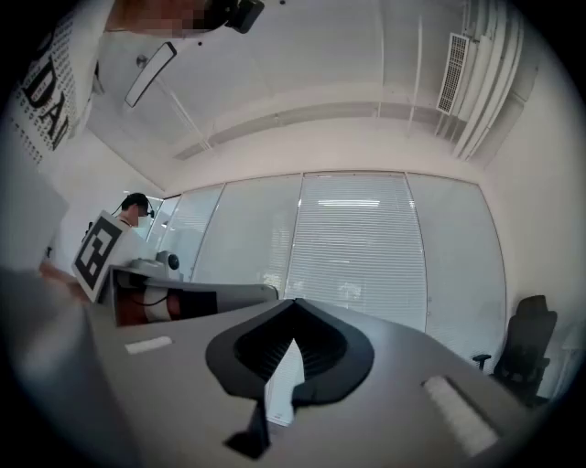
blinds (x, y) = [356, 246]
